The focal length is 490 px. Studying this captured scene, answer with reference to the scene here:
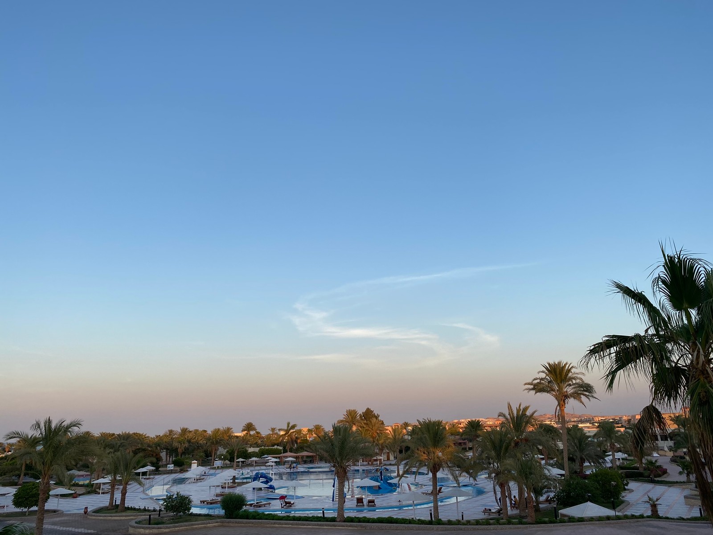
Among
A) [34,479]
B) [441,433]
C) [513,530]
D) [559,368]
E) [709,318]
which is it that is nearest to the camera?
[709,318]

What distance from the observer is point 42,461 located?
22.9 meters

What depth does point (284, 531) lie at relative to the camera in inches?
933

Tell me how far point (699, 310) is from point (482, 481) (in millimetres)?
51070

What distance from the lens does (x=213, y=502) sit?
37094 millimetres

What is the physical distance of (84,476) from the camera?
67875 mm

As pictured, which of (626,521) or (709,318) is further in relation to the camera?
(626,521)

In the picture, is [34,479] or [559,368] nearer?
[559,368]

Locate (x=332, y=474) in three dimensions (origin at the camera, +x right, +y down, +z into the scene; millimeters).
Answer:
(-3094, 26866, 63844)

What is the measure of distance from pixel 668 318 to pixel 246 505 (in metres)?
31.8

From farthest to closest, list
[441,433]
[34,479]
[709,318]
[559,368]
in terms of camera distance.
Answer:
[34,479], [559,368], [441,433], [709,318]

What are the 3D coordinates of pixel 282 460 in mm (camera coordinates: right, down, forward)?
(-11761, 30734, 78438)

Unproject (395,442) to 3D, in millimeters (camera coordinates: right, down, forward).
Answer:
(5069, 22943, 64688)

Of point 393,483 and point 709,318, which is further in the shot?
point 393,483

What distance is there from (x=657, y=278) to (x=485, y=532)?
57.6ft

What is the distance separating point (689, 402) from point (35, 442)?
26.0 metres

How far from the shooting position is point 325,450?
1021 inches

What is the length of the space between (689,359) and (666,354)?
1.31ft

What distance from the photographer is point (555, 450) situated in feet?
104

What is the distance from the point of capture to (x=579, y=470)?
4206 cm

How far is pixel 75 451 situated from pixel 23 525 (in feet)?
59.3

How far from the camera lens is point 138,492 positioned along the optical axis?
4791cm

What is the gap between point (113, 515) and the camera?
29.9 meters
